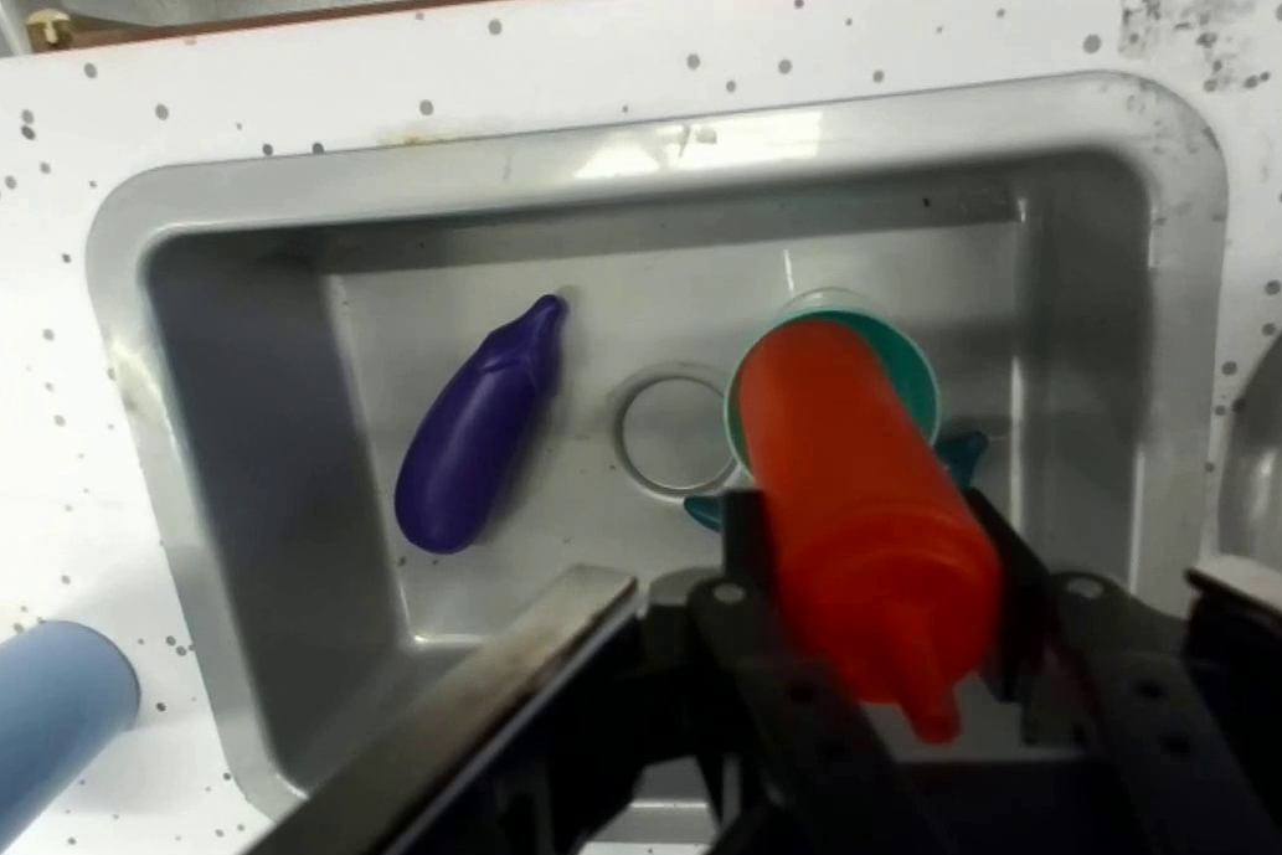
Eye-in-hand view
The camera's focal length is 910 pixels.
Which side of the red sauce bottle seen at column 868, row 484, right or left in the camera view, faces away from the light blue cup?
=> right
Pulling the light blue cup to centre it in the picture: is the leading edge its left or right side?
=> right
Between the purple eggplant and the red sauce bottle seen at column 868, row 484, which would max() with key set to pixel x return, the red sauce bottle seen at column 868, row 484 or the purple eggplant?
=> the red sauce bottle
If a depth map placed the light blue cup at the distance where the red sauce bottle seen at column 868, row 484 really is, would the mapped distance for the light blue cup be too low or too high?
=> too low
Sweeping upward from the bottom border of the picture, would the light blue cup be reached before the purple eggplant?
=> yes
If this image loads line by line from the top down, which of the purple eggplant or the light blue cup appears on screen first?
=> the purple eggplant
